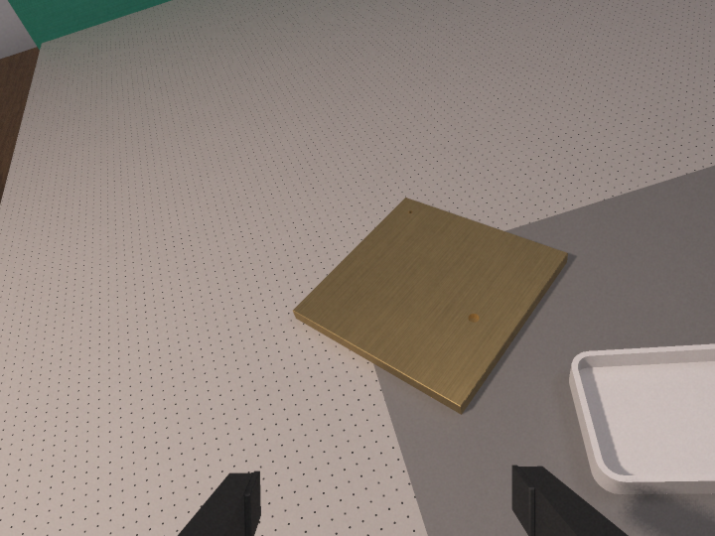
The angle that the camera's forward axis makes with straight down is 45 degrees.
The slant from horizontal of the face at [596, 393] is 0 degrees.
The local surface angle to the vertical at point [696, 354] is 1 degree.
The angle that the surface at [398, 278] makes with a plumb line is 90 degrees.
